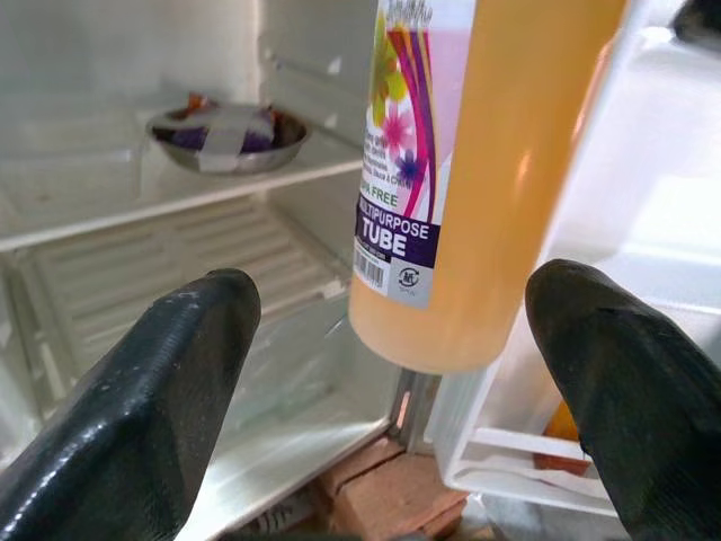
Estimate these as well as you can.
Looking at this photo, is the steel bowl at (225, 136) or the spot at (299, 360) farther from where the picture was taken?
It would be the spot at (299, 360).
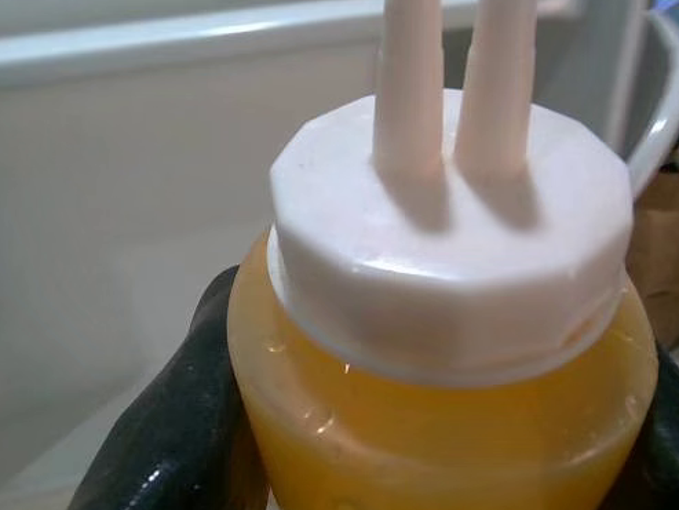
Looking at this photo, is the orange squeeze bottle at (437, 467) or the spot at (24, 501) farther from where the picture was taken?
It would be the spot at (24, 501).
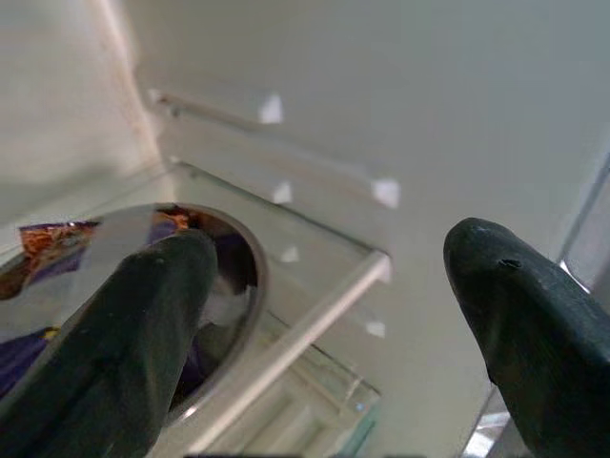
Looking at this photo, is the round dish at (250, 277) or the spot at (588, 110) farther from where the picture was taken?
It would be the round dish at (250, 277).
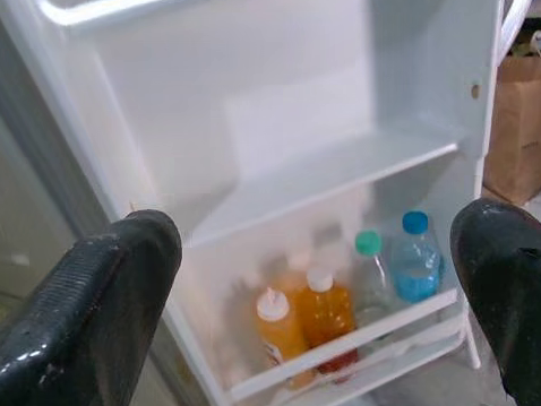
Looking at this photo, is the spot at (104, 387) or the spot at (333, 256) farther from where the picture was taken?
It would be the spot at (333, 256).
